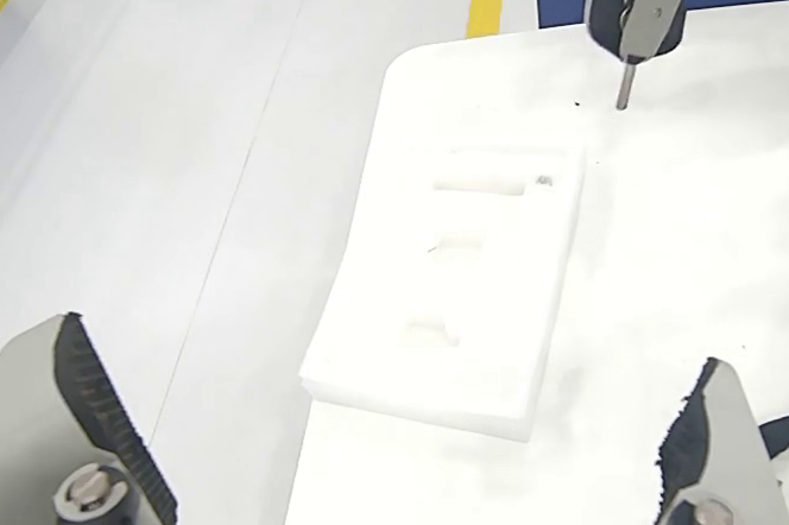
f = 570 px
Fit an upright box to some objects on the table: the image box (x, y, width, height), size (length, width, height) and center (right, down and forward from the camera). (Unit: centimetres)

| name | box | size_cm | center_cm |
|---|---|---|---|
| white foam tray | [301, 141, 284, 300] | [29.2, 20.4, 3.9] | [5.4, 1.3, 53.1] |

